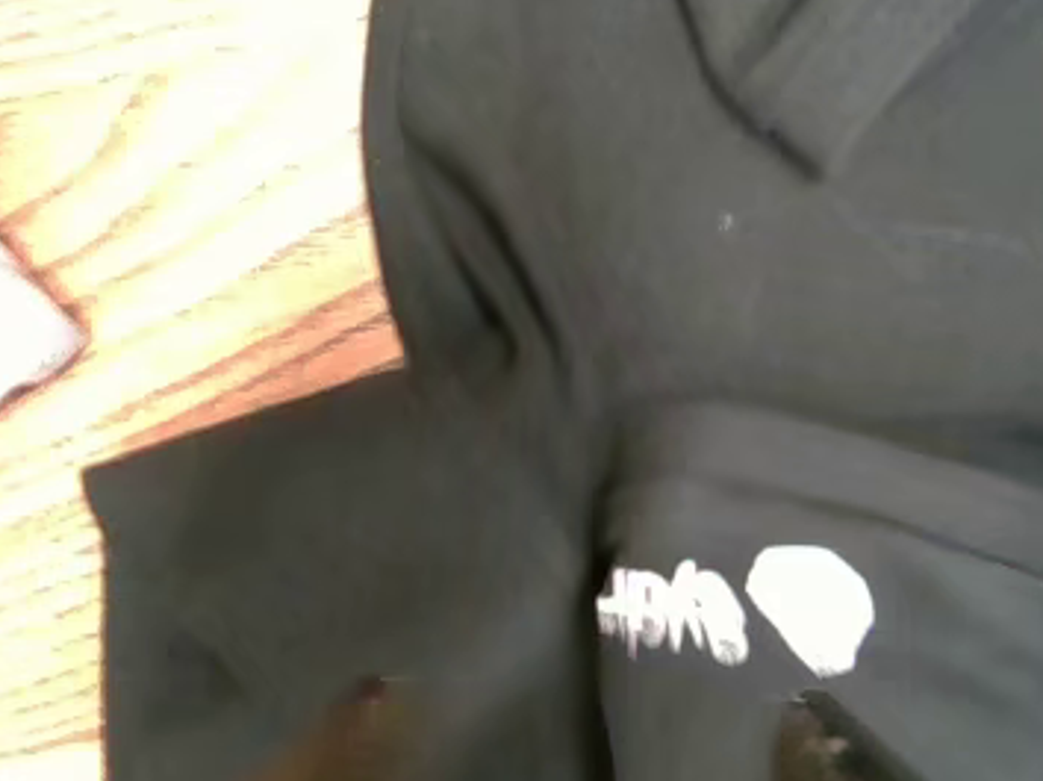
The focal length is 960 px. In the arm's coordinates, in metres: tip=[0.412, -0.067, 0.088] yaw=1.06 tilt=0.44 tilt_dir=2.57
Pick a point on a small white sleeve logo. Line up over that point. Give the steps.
Small white sleeve logo: pixel (811, 596)
Where the gripper would land: (576, 558)
Offset right in the image ≈ 0.044 m
Offset up in the image ≈ -0.007 m
Image right, in the arm's axes = (cos(yaw), sin(yaw)) = (cos(1.06), sin(1.06)) = (0.489, 0.872)
Image up, in the arm's axes = (-sin(yaw), cos(yaw)) = (-0.872, 0.489)
Move = offset right × image right + offset up × image up = 0.044 × (0.489, 0.872) + (-0.007) × (-0.872, 0.489) = (0.028, 0.035) m
Target = tip + move = (0.412, -0.067) + (0.028, 0.035) = (0.440, -0.032) m
Length of the move = √(0.028² + 0.035²) = 0.045 m
Already lined up (within 0.02 m)? 0.045 ≥ 0.02, so no
